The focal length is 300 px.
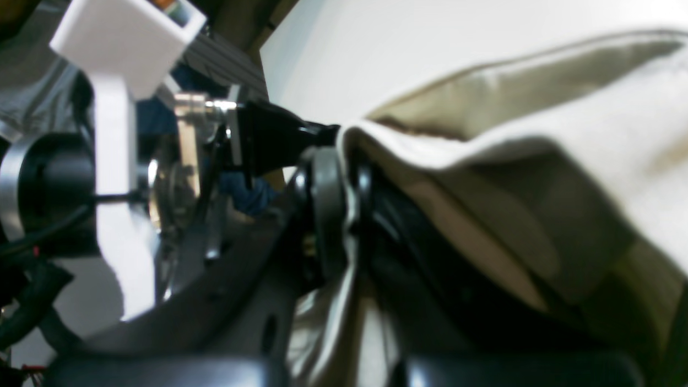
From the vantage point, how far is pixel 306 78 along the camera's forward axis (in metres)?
0.36

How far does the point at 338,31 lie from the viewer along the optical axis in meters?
0.34

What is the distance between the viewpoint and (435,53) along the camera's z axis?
9.76 inches

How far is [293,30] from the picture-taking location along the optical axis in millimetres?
414

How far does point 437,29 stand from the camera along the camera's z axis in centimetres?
25.2

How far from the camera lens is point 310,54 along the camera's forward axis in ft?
1.21

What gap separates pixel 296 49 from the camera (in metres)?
0.40

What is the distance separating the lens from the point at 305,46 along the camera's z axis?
1.252 ft

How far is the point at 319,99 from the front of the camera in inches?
12.99
